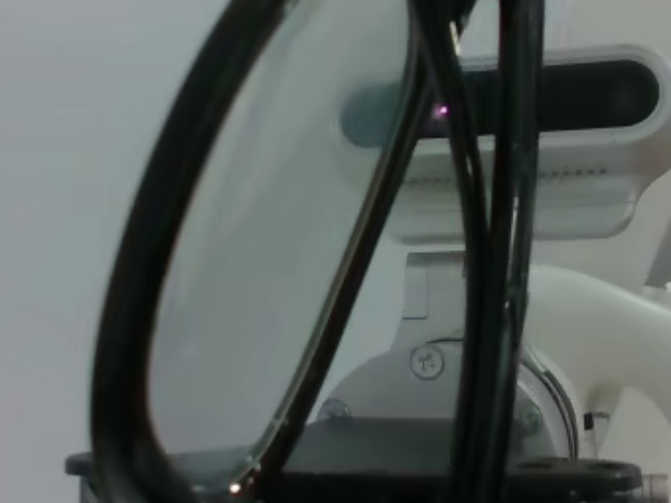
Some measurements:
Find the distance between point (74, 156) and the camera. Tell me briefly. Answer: 70.9 centimeters from the camera.
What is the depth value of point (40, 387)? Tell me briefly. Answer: Roughly 71.2 centimeters.
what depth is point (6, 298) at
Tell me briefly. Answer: Looks like 71.1 centimeters.
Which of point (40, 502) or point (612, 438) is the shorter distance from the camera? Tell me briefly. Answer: Point (40, 502) is in front.
